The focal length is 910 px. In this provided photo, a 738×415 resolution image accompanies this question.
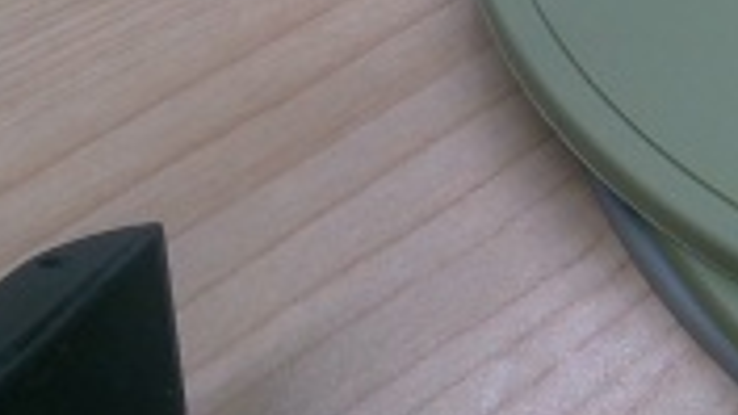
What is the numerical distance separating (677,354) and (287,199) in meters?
0.06

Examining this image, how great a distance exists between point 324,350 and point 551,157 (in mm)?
41

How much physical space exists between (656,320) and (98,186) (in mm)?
78

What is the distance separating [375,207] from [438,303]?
0.02 m

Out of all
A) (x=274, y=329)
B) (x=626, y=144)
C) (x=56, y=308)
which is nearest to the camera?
(x=56, y=308)

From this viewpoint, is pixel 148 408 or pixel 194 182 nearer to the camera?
pixel 148 408

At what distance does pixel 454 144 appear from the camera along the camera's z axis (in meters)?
0.13

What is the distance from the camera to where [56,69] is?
14.4 centimetres

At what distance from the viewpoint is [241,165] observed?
0.431 ft

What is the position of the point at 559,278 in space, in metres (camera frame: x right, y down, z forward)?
(0.025, 0.009, 0.116)

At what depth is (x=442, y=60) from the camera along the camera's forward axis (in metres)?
0.14

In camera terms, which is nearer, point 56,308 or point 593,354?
point 56,308

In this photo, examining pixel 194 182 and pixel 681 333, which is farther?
pixel 194 182

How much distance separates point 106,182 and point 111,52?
0.02m

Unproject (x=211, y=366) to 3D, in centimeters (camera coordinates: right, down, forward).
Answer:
(-1.9, 2.0, 11.7)

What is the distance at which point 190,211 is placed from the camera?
0.421ft

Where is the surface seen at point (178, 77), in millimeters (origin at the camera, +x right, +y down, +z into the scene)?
(-27, -19, 141)

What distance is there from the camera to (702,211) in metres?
0.09

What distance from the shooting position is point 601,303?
114 millimetres

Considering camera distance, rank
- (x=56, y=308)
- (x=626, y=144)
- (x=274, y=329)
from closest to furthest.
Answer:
(x=56, y=308) < (x=626, y=144) < (x=274, y=329)

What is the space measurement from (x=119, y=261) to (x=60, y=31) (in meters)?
0.08

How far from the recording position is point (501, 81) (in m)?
0.13

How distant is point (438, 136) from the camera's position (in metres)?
0.13
